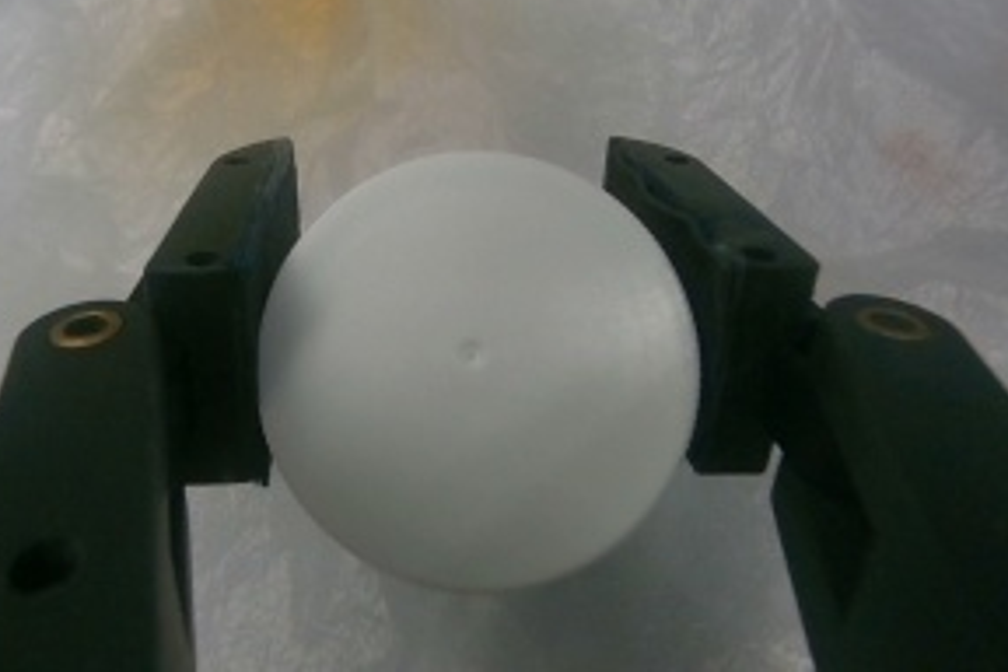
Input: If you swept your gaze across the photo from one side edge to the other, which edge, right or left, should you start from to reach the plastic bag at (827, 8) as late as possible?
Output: Left
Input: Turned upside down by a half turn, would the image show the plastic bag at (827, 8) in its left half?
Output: Yes
